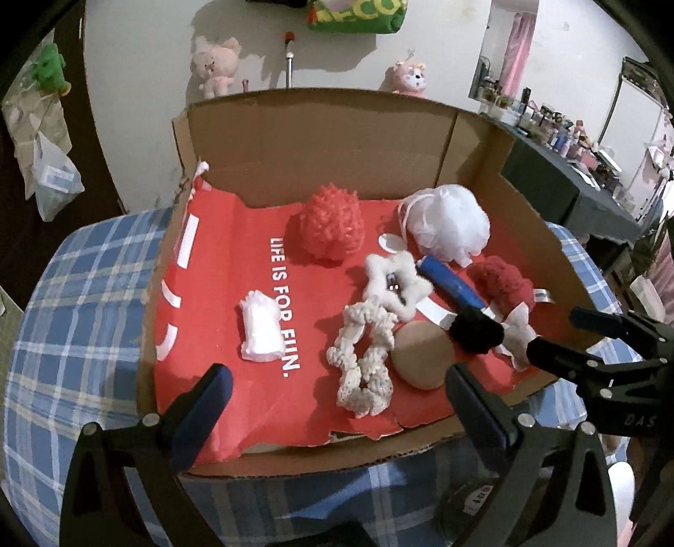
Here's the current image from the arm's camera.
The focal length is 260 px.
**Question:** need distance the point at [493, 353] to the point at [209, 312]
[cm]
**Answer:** roughly 23.9 cm

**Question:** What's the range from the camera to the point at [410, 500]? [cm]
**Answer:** roughly 12.7 cm

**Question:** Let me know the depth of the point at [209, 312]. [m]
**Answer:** roughly 0.177 m

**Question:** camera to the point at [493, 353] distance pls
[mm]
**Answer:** roughly 196 mm

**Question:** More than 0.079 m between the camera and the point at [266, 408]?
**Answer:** yes

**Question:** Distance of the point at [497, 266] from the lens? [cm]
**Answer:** roughly 22.4 cm

